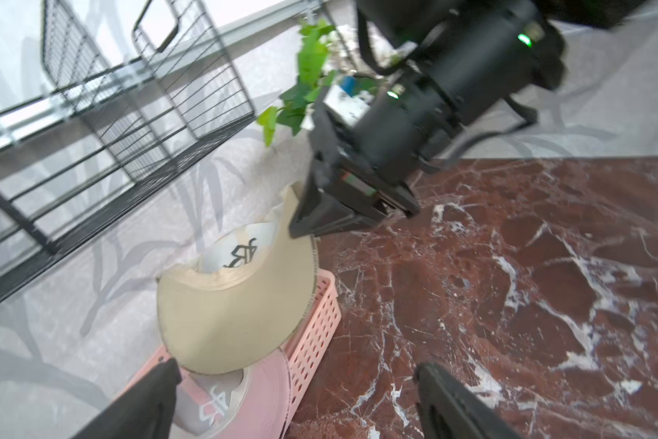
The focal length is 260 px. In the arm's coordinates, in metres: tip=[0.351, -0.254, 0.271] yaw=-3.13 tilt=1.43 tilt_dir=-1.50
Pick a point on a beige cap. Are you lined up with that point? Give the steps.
Beige cap: pixel (232, 312)
Going straight down, the gripper lands: below the picture
Offset right in the picture ~ -0.106 m
Offset up in the picture ~ 0.121 m
Picture right, in the arm's axes = (cos(yaw), sin(yaw)) = (cos(-3.13), sin(-3.13)) = (-1.000, -0.012)
Picture up, in the arm's axes = (-sin(yaw), cos(yaw)) = (0.012, -1.000)
Move = offset right * picture right + offset up * picture up = -0.106 * (-1.000, -0.012) + 0.121 * (0.012, -1.000) = (0.107, -0.120) m
Goal = tip + move = (0.351, -0.254) + (0.107, -0.120) = (0.458, -0.374) m
Length of the move = sqrt(0.107**2 + (-0.120)**2) = 0.161 m
Lined up (within 0.02 m)? 0.161 >= 0.02, so no
